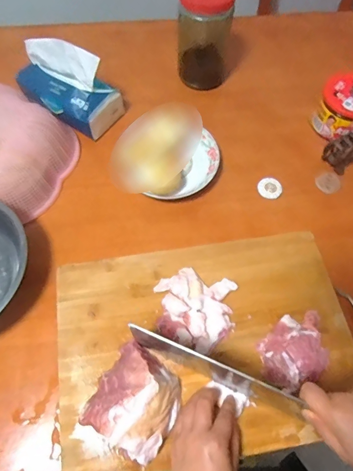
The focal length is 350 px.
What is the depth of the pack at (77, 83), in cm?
60.9
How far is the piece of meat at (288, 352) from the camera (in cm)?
46.1
